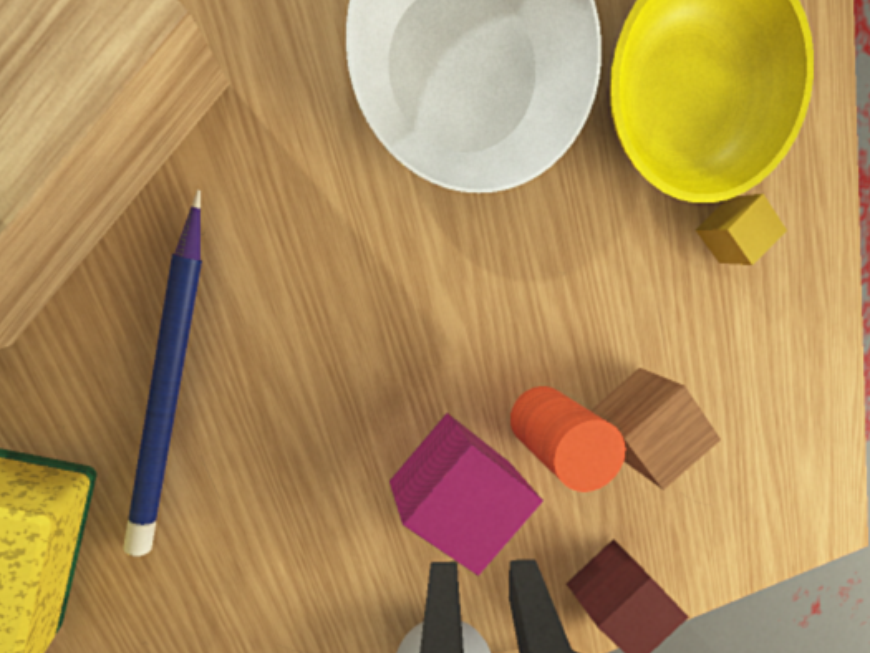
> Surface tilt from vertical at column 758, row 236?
approx. 90°
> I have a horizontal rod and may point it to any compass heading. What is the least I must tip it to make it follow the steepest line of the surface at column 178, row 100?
approx. 90°
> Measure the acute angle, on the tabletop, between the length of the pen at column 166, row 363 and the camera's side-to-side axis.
approx. 75°
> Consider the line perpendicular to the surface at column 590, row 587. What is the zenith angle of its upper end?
approx. 90°
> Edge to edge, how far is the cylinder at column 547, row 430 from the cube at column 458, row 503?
approx. 1 cm
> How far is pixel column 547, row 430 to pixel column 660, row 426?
approx. 5 cm
